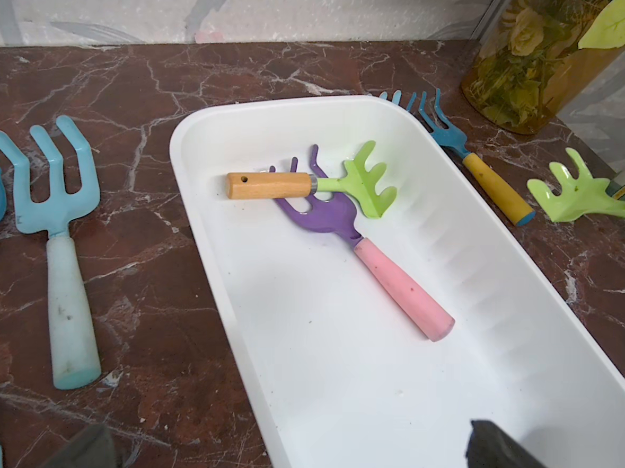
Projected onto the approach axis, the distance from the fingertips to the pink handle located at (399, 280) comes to 19.8 centimeters.
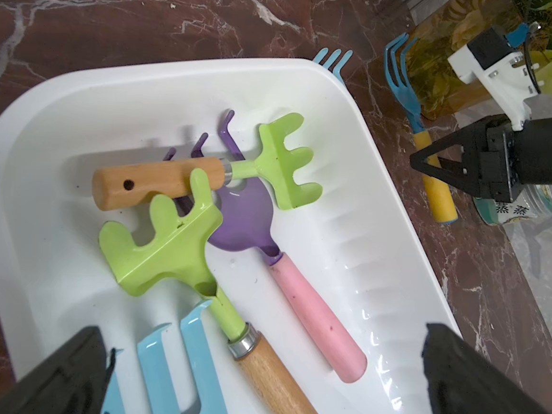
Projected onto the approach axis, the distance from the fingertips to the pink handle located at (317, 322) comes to 9.8 centimeters.
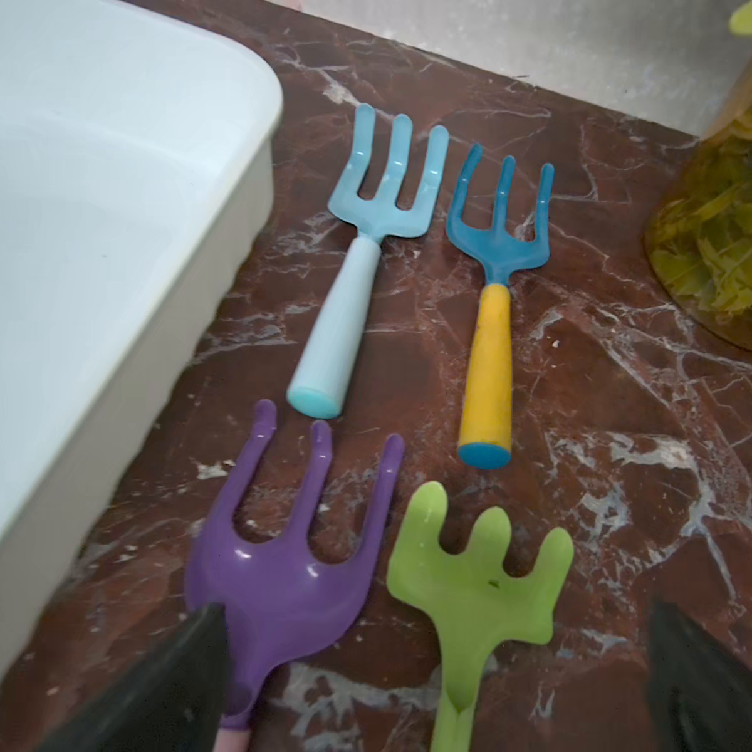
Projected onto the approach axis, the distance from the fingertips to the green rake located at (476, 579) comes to 6.2 centimeters.
